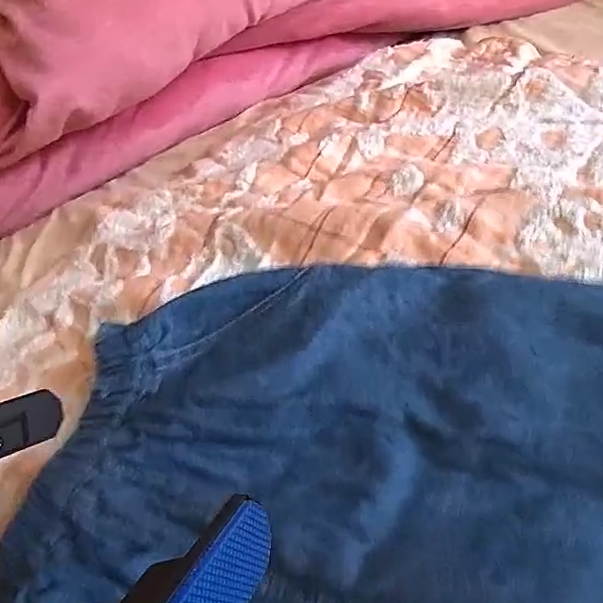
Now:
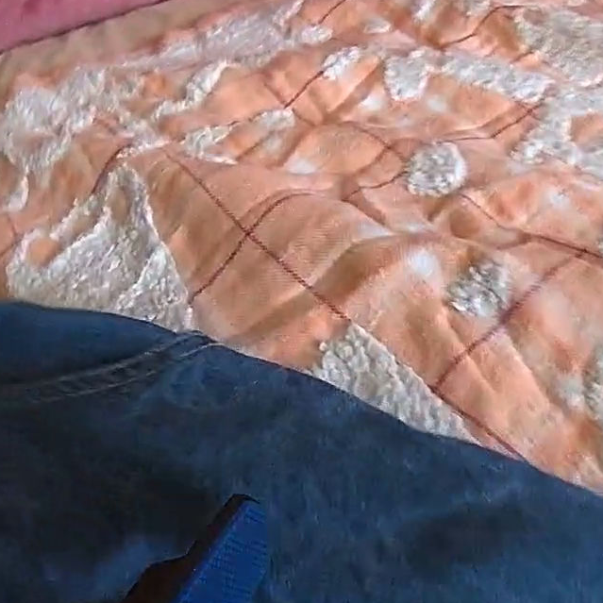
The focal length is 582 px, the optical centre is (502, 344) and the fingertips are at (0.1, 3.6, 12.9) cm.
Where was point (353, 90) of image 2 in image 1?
[341, 158]
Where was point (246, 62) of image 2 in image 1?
[269, 160]
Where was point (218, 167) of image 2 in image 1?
[285, 208]
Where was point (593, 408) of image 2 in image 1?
[523, 255]
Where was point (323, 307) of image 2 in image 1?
[370, 251]
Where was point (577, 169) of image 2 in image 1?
[485, 160]
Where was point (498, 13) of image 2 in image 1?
[412, 91]
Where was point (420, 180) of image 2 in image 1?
[399, 188]
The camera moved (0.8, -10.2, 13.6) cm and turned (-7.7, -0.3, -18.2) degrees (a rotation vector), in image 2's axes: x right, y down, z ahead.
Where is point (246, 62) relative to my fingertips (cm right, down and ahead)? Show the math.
Match in image 1: (269, 160)
Lens distortion: too large to triangulate
Depth by eye ≈ 23.2 cm
Right of the camera ≈ -12.1 cm
Down from the camera ≈ -13.3 cm
From the fingertips = (right, down, depth) − fingertips = (-12.1, -13.3, 23.2) − (0.1, 3.6, 12.9) = (-12.2, -16.9, 10.3) cm
Between the fingers? no
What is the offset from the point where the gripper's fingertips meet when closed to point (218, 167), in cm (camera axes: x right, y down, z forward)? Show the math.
Match in image 1: (285, 208)
Lens distortion: too large to triangulate
Depth by eye ≈ 18.6 cm
Right of the camera ≈ -10.3 cm
Down from the camera ≈ -6.4 cm
From the fingertips = (right, down, depth) − fingertips = (-10.3, -6.4, 18.6) − (0.1, 3.6, 12.9) = (-10.4, -10.0, 5.7) cm
Between the fingers? no
